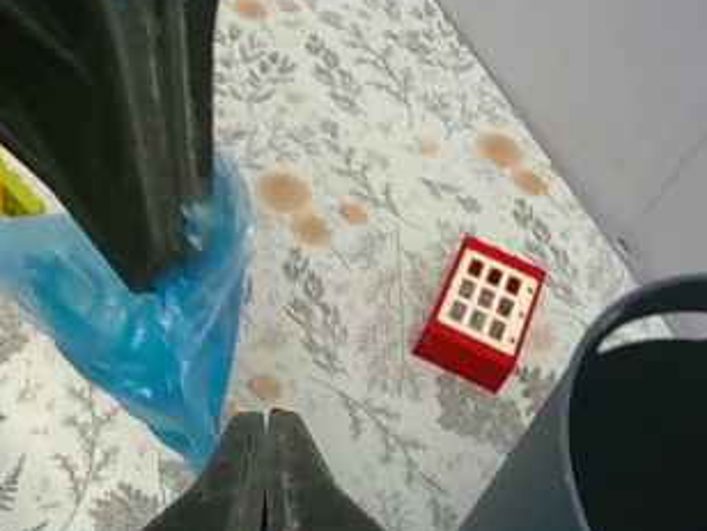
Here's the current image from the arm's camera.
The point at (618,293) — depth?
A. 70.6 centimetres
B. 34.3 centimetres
A.
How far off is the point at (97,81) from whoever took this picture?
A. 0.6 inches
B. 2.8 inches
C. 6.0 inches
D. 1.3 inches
C.
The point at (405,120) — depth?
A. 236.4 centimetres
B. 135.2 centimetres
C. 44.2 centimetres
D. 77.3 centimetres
D.
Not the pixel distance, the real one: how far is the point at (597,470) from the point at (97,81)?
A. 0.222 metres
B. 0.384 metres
B.
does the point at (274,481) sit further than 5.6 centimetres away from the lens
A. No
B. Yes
B.
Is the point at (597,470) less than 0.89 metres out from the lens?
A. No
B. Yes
B.
